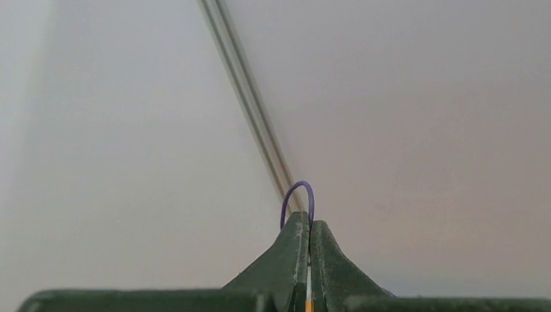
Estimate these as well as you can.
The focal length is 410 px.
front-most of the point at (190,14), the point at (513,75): The point at (513,75).
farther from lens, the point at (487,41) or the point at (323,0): The point at (323,0).
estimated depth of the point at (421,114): 603 mm.
